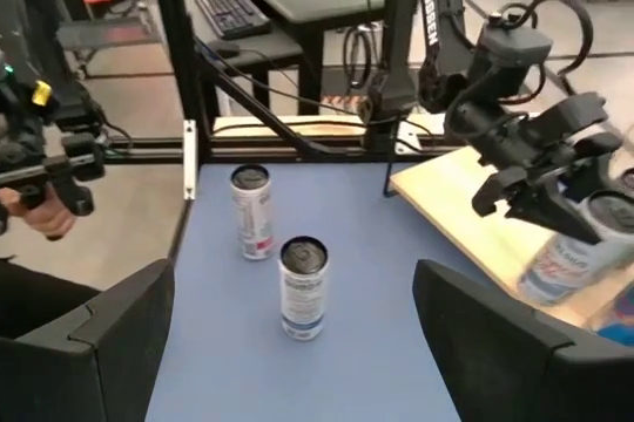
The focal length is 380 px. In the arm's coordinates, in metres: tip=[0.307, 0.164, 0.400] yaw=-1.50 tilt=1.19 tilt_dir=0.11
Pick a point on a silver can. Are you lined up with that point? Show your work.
Silver can: pixel (572, 263)
Spot straight below the gripper: below the image
Gap right in the image ≈ 0.297 m
Gap up in the image ≈ 0.197 m
Image right, in the arm's axes = (cos(yaw), sin(yaw)) = (cos(-1.50), sin(-1.50)) = (0.071, -0.997)
Image up, in the arm's axes = (-sin(yaw), cos(yaw)) = (0.997, 0.071)
Move = gap right × image right + gap up × image up = 0.297 × (0.071, -0.997) + 0.197 × (0.997, 0.071) = (0.217, -0.282) m
Target = tip + move = (0.307, 0.164) + (0.217, -0.282) = (0.524, -0.118) m
Length of the move = √(0.217² + (-0.282)²) = 0.356 m
Lined up (within 0.02 m)? 0.356 ≥ 0.02, so no
